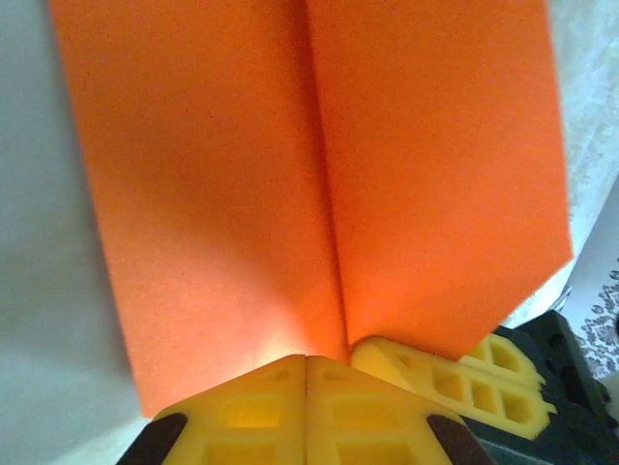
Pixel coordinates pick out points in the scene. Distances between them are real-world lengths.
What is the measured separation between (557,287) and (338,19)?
20.85 inches

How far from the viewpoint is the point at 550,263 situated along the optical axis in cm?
9.1

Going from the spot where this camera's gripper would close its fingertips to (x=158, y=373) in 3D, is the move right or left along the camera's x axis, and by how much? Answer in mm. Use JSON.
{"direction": "left", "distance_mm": 34}

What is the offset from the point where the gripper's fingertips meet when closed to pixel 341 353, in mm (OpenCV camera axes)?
(14, 9, 48)

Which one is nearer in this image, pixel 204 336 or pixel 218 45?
pixel 218 45

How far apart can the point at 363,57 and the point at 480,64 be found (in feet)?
0.076

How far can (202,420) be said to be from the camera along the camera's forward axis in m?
0.063

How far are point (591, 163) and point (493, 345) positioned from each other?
0.284 metres

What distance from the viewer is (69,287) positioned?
2.59 inches

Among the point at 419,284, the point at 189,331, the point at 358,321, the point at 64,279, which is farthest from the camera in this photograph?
the point at 358,321

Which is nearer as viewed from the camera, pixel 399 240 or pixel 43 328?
pixel 43 328

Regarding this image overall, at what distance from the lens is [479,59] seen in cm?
7.2

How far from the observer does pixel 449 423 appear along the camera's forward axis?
0.202 feet

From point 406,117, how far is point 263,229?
0.041 m

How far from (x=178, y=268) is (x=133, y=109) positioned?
0.107 feet

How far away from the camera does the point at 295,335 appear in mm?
117

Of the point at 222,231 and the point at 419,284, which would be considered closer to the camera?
the point at 222,231

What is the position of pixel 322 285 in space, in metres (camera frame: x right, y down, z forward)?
(0.006, 0.015, 0.117)

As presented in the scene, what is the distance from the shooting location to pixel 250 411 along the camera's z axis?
0.073m

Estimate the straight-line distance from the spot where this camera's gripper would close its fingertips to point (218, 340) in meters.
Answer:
0.024

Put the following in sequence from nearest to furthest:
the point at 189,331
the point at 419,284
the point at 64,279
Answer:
the point at 64,279 → the point at 189,331 → the point at 419,284

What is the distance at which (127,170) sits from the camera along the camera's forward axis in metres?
0.064

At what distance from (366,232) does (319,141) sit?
0.096 feet

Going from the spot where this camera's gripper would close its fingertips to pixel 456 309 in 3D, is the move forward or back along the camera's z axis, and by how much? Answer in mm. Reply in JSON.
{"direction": "forward", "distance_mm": 18}

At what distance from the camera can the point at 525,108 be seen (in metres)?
0.074

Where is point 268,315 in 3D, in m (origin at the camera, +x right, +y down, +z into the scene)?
(-0.010, 0.022, 0.105)

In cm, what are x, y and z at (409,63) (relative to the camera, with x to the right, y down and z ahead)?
(2.2, -3.5, 7.7)
